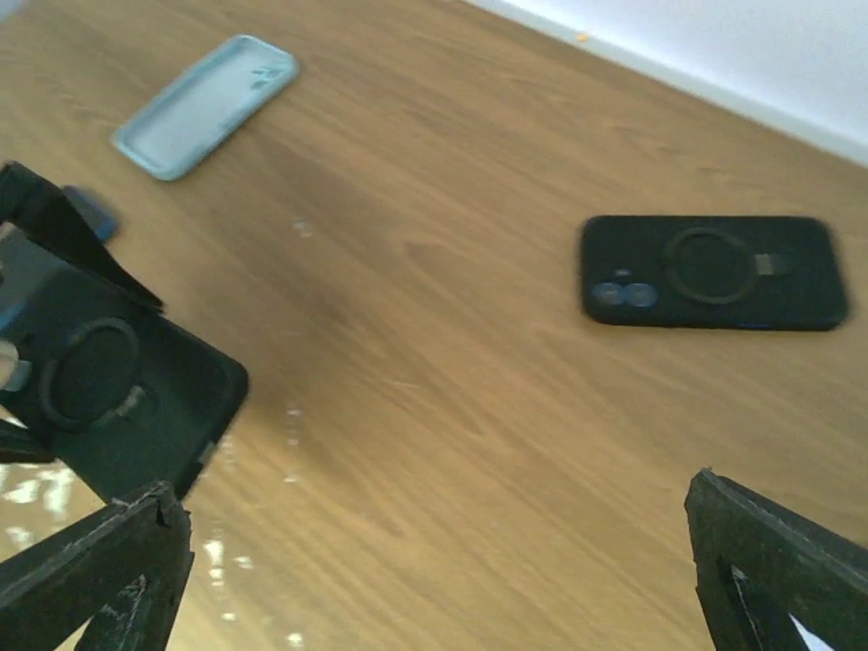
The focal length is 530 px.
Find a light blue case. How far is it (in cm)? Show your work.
Location: (205, 107)
Endpoints: (137, 165), (273, 44)
Size in pixels = √((273 - 137)² + (165 - 44)²) = 182 px
Real size ≈ 15.7 cm
Depth = focal length × real size / size in pixels = 530 × 15.7 / 182 = 45.7 cm
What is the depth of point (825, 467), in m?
0.274
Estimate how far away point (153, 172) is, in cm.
41.0
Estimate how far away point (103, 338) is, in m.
0.242
